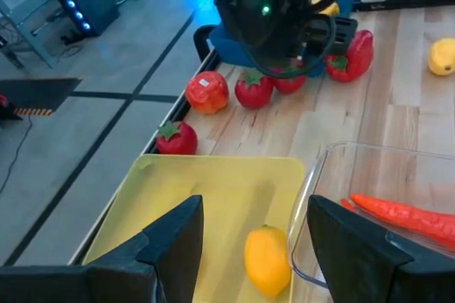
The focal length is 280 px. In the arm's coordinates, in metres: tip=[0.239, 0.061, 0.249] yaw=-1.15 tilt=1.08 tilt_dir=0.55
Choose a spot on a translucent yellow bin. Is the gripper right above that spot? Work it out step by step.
Translucent yellow bin: pixel (247, 186)
Spot straight below the gripper: below the picture
Offset right in the picture ≈ -0.046 m
Offset up in the picture ≈ 0.191 m
Picture right, in the arm's axes = (cos(yaw), sin(yaw)) = (cos(-1.15), sin(-1.15)) = (0.408, -0.913)
Picture up, in the arm's axes = (-sin(yaw), cos(yaw)) = (0.913, 0.408)
Move = offset right · picture right + offset up · picture up = -0.046 · (0.408, -0.913) + 0.191 · (0.913, 0.408) = (0.156, 0.120) m
Target = tip + move = (0.239, 0.061) + (0.156, 0.120) = (0.395, 0.181) m
Distance to move = √(0.156² + 0.120²) = 0.197 m
Lined up (within 0.02 m)? 0.197 ≥ 0.02, so no
